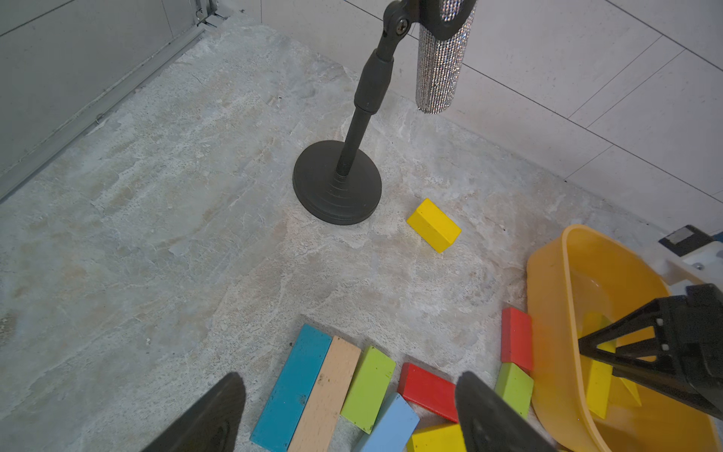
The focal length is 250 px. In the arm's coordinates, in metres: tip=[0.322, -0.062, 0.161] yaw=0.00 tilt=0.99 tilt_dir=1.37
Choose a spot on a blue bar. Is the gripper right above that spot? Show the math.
Blue bar: pixel (279, 418)
Spot straight below the gripper: (305, 380)
Gap right in the image ≈ -0.017 m
Gap up in the image ≈ -0.024 m
Image right, in the arm's axes = (cos(yaw), sin(yaw)) = (cos(0.00), sin(0.00)) = (1.000, 0.000)
Image up, in the arm's axes = (-sin(yaw), cos(yaw)) = (0.000, 1.000)
Move = gap right · image right + gap up · image up = -0.017 · (1.000, 0.000) + (-0.024) · (0.000, 1.000) = (-0.017, -0.024) m
Target = tip + move = (0.322, -0.062) + (-0.017, -0.024) = (0.305, -0.086) m
Distance to move = √((-0.017)² + (-0.024)²) = 0.029 m
Lined up (within 0.02 m)? 0.029 ≥ 0.02, so no
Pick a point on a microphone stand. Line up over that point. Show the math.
Microphone stand: pixel (337, 179)
Spot straight below the gripper: (305, 380)
Gap right in the image ≈ 0.020 m
Gap up in the image ≈ 0.191 m
Image right, in the arm's axes = (cos(yaw), sin(yaw)) = (cos(0.00), sin(0.00)) = (1.000, 0.000)
Image up, in the arm's axes = (-sin(yaw), cos(yaw)) = (0.000, 1.000)
Move = gap right · image right + gap up · image up = 0.020 · (1.000, 0.000) + 0.191 · (0.000, 1.000) = (0.020, 0.191) m
Target = tip + move = (0.322, -0.062) + (0.020, 0.191) = (0.342, 0.129) m
Distance to move = √(0.020² + 0.191²) = 0.192 m
Already lined up (within 0.02 m)? 0.192 ≥ 0.02, so no
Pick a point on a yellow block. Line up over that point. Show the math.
Yellow block: pixel (433, 225)
Spot straight below the gripper: (305, 380)
Gap right in the image ≈ 0.134 m
Gap up in the image ≈ 0.149 m
Image right, in the arm's axes = (cos(yaw), sin(yaw)) = (cos(0.00), sin(0.00)) = (1.000, 0.000)
Image up, in the arm's axes = (-sin(yaw), cos(yaw)) = (0.000, 1.000)
Move = gap right · image right + gap up · image up = 0.134 · (1.000, 0.000) + 0.149 · (0.000, 1.000) = (0.134, 0.149) m
Target = tip + move = (0.322, -0.062) + (0.134, 0.149) = (0.456, 0.087) m
Distance to move = √(0.134² + 0.149²) = 0.200 m
Already lined up (within 0.02 m)? 0.200 ≥ 0.02, so no
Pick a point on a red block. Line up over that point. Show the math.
Red block: pixel (425, 390)
Spot straight below the gripper: (305, 380)
Gap right in the image ≈ 0.110 m
Gap up in the image ≈ -0.008 m
Image right, in the arm's axes = (cos(yaw), sin(yaw)) = (cos(0.00), sin(0.00)) = (1.000, 0.000)
Image up, in the arm's axes = (-sin(yaw), cos(yaw)) = (0.000, 1.000)
Move = gap right · image right + gap up · image up = 0.110 · (1.000, 0.000) + (-0.008) · (0.000, 1.000) = (0.110, -0.008) m
Target = tip + move = (0.322, -0.062) + (0.110, -0.008) = (0.432, -0.070) m
Distance to move = √(0.110² + (-0.008)²) = 0.110 m
Already lined up (within 0.02 m)? 0.110 ≥ 0.02, so no
